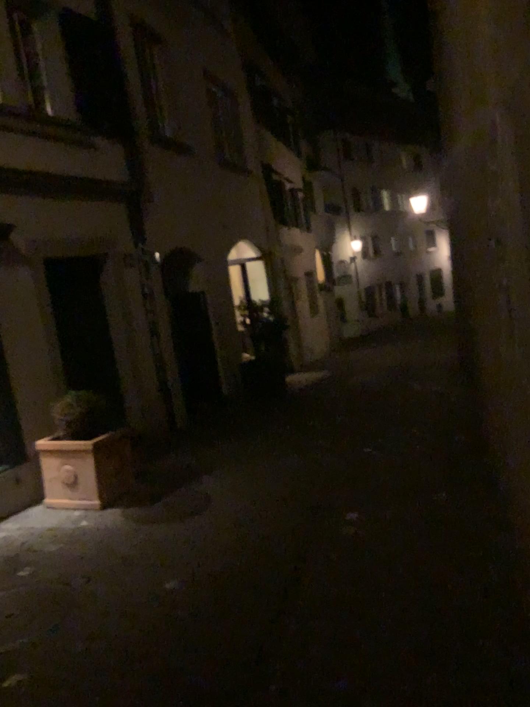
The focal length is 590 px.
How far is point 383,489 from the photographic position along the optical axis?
177 inches

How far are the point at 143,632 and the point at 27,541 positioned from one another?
69.6 inches

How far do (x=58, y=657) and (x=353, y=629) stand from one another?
4.56ft

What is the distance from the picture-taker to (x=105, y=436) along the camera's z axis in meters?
4.90

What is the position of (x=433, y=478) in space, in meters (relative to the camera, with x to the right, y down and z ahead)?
(1.29, 1.01, 4.53)

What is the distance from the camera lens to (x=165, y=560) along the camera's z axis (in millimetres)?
3711

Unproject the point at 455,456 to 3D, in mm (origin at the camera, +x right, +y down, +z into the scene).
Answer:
(1599, 916, 4953)

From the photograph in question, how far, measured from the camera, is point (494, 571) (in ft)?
9.75

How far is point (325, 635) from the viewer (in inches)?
107

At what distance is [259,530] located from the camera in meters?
4.03

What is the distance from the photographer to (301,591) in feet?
10.3

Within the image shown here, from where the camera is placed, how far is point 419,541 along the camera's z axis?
3488mm

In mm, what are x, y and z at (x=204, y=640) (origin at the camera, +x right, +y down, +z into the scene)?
(-278, 1379, 2777)

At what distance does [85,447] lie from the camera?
15.6 feet
